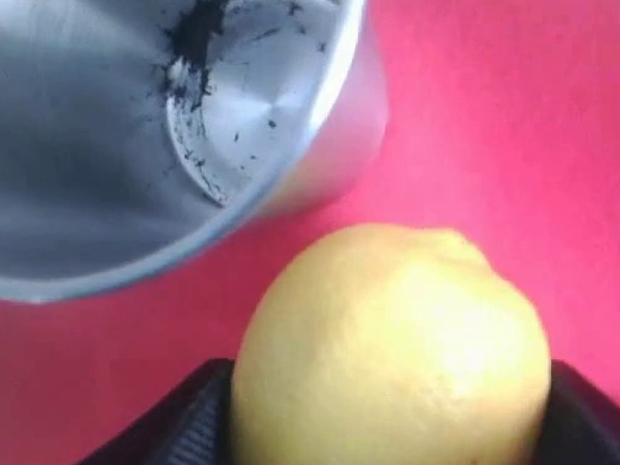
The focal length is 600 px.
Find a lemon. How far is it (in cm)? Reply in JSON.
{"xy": [391, 378], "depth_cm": 8.9}
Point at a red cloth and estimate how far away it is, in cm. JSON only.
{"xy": [586, 122], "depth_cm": 13.2}
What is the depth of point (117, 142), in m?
0.13
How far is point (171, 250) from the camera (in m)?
0.07
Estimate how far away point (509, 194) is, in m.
0.14
